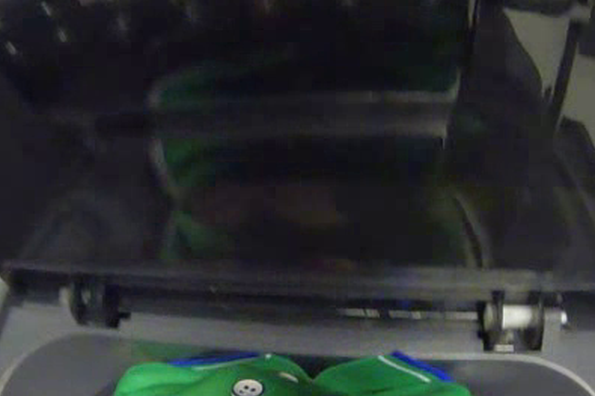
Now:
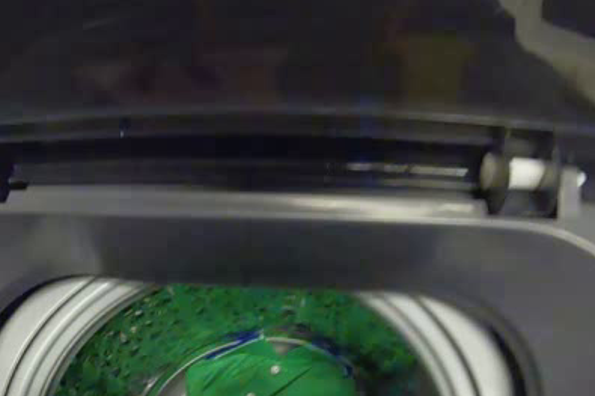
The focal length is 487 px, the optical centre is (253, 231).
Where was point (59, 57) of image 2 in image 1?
[166, 233]
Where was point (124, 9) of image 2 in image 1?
[221, 208]
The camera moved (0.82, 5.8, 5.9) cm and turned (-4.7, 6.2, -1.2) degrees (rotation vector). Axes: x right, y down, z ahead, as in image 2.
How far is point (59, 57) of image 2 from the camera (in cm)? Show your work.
Same point in image 1: (166, 233)
Lens distortion: too large to triangulate
Depth ≈ 16.5 cm
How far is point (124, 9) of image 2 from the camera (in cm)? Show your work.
Same point in image 1: (221, 208)
Lens distortion: too large to triangulate
Depth ≈ 14.5 cm
